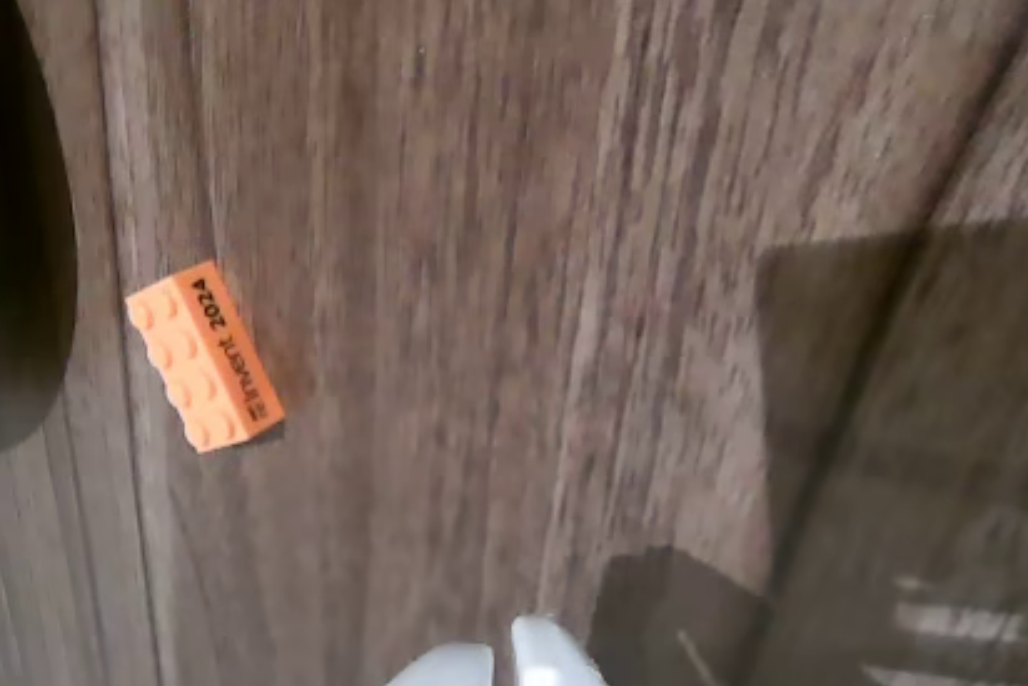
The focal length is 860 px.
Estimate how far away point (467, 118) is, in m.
0.123
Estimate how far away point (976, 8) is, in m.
0.084
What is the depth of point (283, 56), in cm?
14.1
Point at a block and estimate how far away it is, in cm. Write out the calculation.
Pixel: (203, 352)
Opposite edges: (167, 280), (243, 441)
Apparent size = √((243 - 167)² + (441 - 280)²) = 178 px
True size ≈ 3.4 cm
Distance from the camera = focal length · true size / apparent size = 860 · 3.4 / 178 = 16.4 cm
